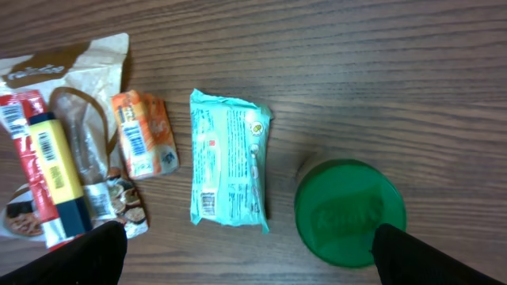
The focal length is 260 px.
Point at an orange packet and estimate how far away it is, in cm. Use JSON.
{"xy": [145, 131], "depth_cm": 21.8}
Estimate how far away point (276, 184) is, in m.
0.248
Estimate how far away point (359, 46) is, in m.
0.226
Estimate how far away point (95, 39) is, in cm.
27.4
